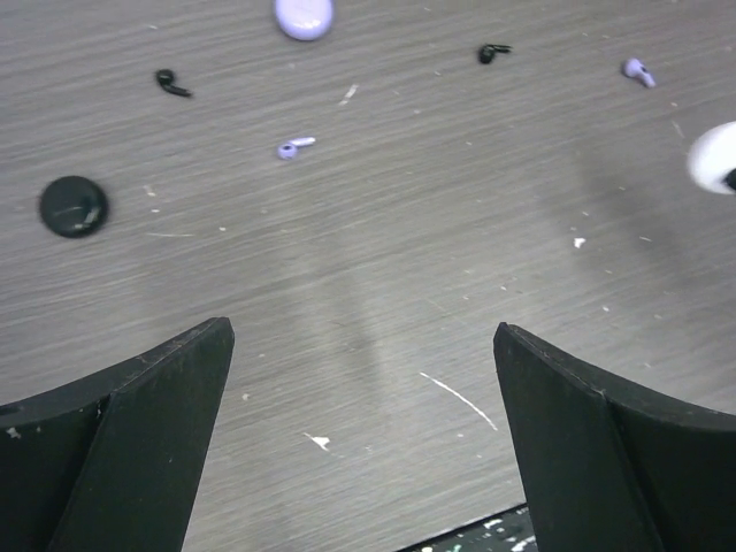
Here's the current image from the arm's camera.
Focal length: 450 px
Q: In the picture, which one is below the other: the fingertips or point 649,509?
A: point 649,509
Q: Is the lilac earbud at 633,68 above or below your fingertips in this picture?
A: above
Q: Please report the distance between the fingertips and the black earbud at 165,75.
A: around 33.0cm
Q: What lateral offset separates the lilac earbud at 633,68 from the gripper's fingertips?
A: right by 24.7cm
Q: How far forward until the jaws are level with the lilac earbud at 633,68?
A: around 33.1cm
